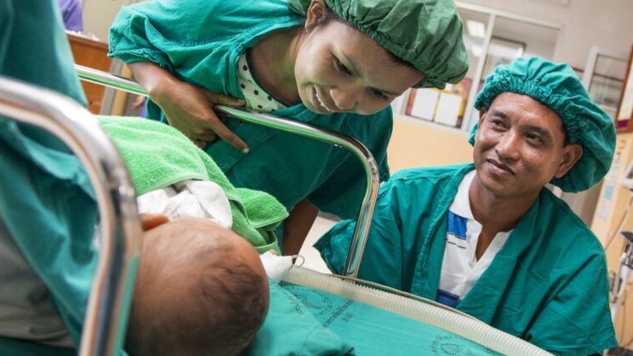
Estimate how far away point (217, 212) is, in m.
1.07
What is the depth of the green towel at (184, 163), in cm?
120.9
